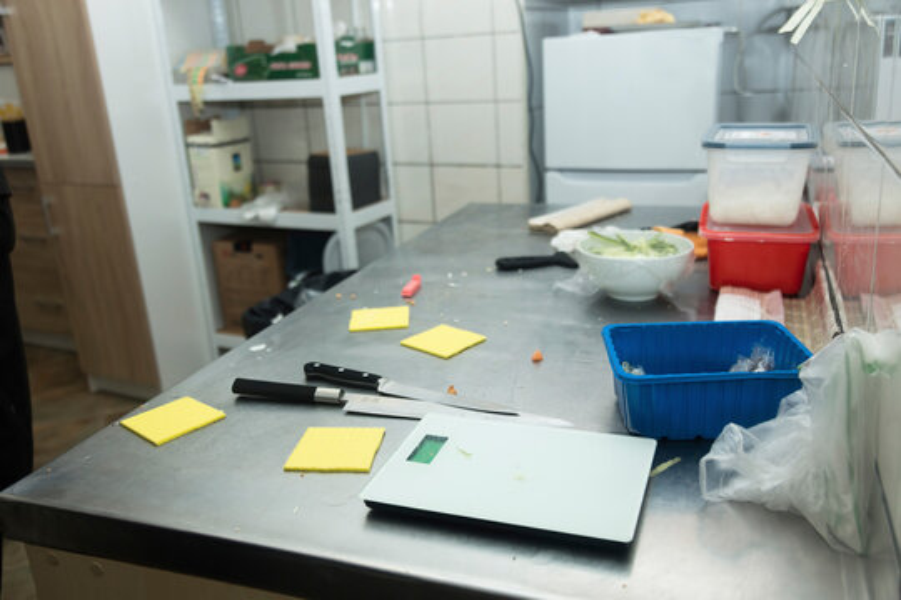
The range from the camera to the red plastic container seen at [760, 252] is 1407 millimetres.
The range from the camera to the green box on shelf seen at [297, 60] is 2321 millimetres.
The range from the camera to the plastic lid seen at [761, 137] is 1447 millimetres.
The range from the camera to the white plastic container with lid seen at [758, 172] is 1417 millimetres.
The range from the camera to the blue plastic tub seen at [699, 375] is 1054 millimetres.
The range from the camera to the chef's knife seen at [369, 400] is 1174 millimetres.
